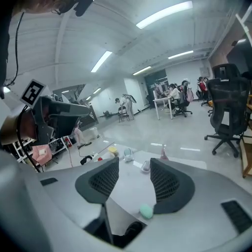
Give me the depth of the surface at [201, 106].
2.18 m.
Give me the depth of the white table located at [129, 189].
0.41 m.
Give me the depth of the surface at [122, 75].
3.81 m.
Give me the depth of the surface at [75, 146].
2.68 m.
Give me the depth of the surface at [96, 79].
3.82 m.
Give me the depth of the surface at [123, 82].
3.95 m.
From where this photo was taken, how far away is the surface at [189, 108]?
2.56 m.
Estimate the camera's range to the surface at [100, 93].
5.36 m.
